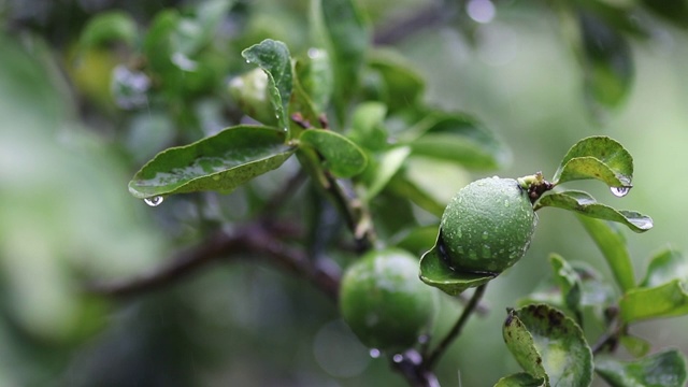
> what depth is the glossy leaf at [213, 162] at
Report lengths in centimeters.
I'd estimate 49.0 cm.
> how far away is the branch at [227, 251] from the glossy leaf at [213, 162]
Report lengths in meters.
That's roughly 0.262 m.
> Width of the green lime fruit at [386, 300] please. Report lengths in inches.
1.6 in wide.
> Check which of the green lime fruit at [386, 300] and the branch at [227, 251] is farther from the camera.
The branch is deeper.
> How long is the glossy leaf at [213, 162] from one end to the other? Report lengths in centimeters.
It's 6.5 cm long.
